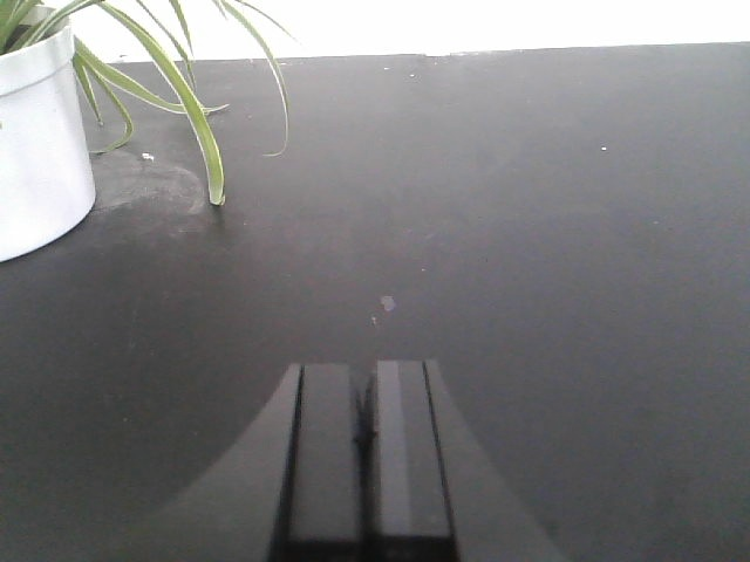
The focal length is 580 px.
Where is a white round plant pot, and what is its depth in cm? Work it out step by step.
Location: (48, 193)
Endpoints: (47, 39), (47, 242)
Size in the image = 242 - 39 = 203 px
True size ≈ 13.5 cm
Distance from the camera = focal length * true size / size in the image = 580 * 13.5 / 203 = 38.6 cm
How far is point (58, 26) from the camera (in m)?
0.372
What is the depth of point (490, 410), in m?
0.274
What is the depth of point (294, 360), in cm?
30.7
